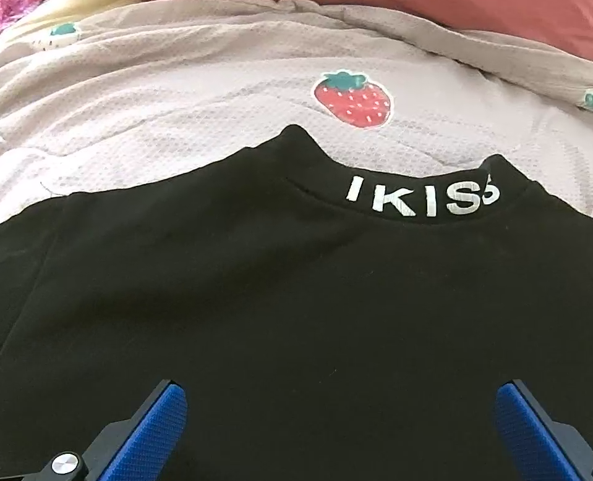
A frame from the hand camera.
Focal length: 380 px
Prompt: please estimate depth for the surface at (444, 165)
[centimeters] Leave out the unit.
Response: 22.8

Prompt: Which is farther out, the pale pink strawberry-print bedspread at (191, 92) or the surface at (249, 21)?
Response: surface at (249, 21)

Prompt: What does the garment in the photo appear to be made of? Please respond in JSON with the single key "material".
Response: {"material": "fabric"}

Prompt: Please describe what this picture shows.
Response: A black top with white lettering on its collar lies on a pale bedspread decorated with strawberries, with two blue-padded gripper fingers visible at the lower edges of the picture.

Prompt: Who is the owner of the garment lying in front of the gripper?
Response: The photo does not show who owns the garment.

